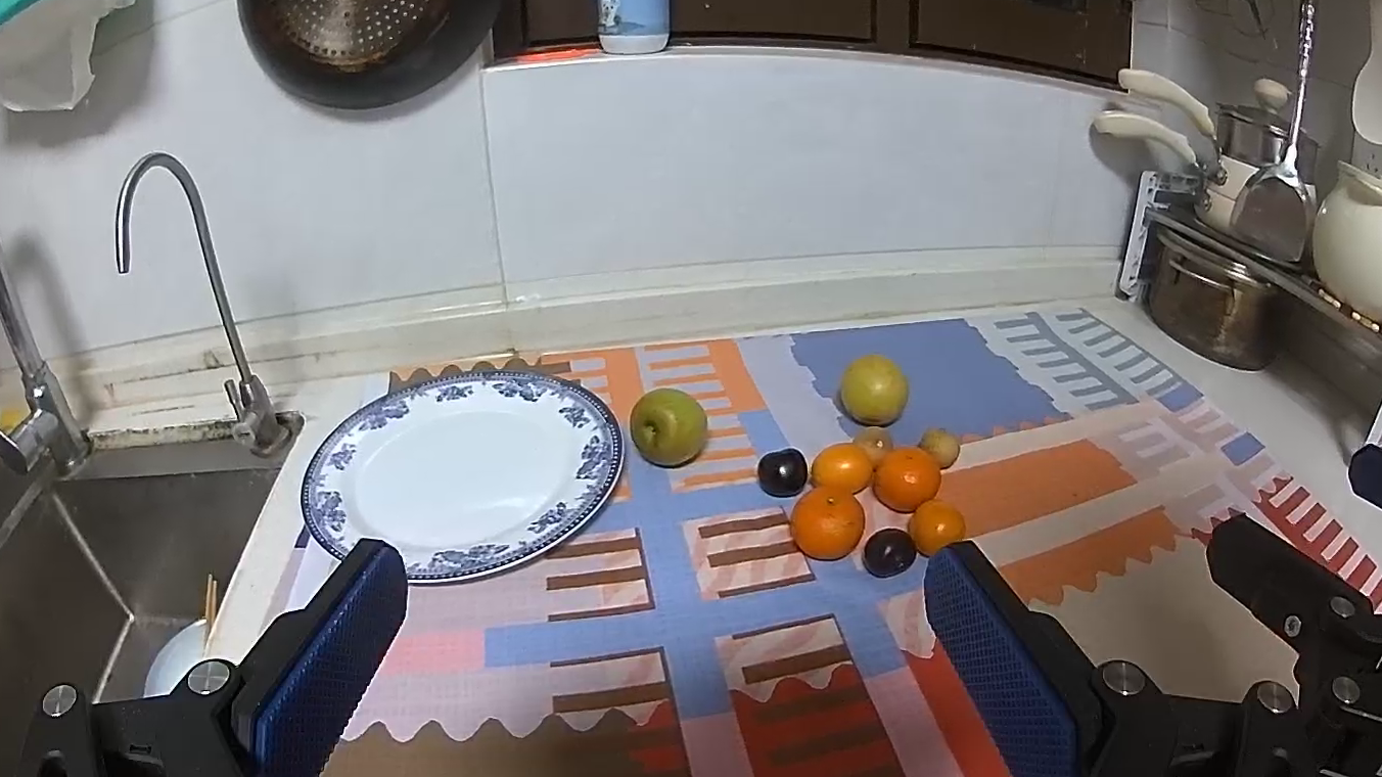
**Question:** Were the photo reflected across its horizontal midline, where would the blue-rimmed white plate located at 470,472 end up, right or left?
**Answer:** left

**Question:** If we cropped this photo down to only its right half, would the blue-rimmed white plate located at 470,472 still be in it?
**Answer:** no

